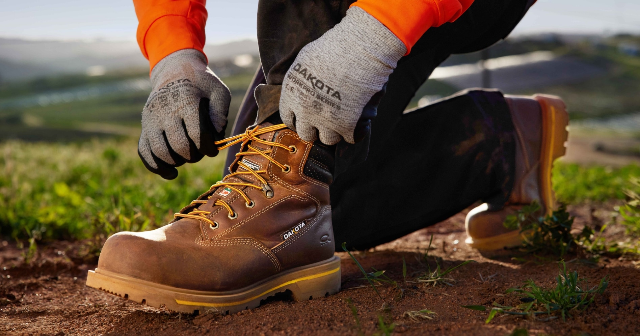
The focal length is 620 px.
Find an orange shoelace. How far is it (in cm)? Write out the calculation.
Pixel: (249, 171)
Edge pixels: (203, 219), (282, 123)
Apparent size = √((282 - 203)² + (219 - 123)²) = 124 px
Physical size ≈ 15.6 cm
Distance from the camera = focal length · physical size / apparent size = 620 · 15.6 / 124 = 78.0 cm
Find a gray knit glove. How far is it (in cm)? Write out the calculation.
Pixel: (338, 79)
Edge pixels: (297, 132), (381, 24)
Apparent size = √((381 - 297)² + (132 - 24)²) = 137 px
Physical size ≈ 15.0 cm
Distance from the camera = focal length · physical size / apparent size = 620 · 15.0 / 137 = 67.9 cm
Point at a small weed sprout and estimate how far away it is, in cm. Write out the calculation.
Pixel: (550, 298)
Edge pixels: (463, 306), (608, 285)
Apparent size = √((608 - 463)² + (306 - 285)²) = 147 px
Physical size ≈ 15.5 cm
Distance from the camera = focal length · physical size / apparent size = 620 · 15.5 / 147 = 65.4 cm
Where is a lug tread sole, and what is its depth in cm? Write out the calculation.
Pixel: (222, 300)
Edge pixels: (88, 285), (340, 285)
Apparent size = 340 - 88 = 252 px
Physical size ≈ 29.1 cm
Distance from the camera = focal length · physical size / apparent size = 620 · 29.1 / 252 = 71.6 cm
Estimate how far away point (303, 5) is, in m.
0.763
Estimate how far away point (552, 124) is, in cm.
98.5
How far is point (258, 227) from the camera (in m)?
0.746
